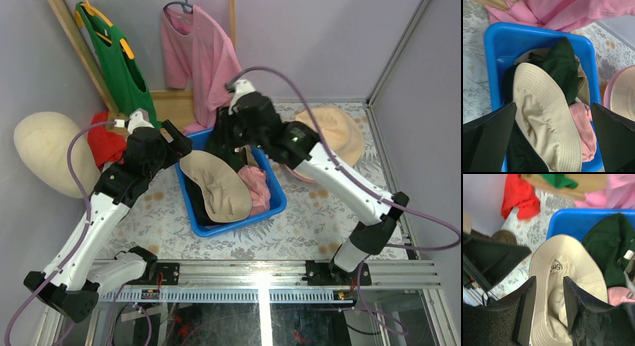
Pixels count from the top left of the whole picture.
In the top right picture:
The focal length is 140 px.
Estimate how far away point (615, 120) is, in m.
0.093
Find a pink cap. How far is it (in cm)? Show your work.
Position in the image: (584, 125)
Opposite edges: (578, 103), (592, 159)
Span in the image = √((592 − 578)² + (159 − 103)²) = 58 px
Physical span ≈ 15.2 cm
Depth = focal length × physical span / span in the image = 140 × 15.2 / 58 = 36.7 cm
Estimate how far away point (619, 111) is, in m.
0.468
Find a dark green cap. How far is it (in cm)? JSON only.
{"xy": [561, 66], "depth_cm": 31.6}
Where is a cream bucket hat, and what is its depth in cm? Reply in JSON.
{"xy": [545, 121], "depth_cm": 34.2}
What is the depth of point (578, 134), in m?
0.367
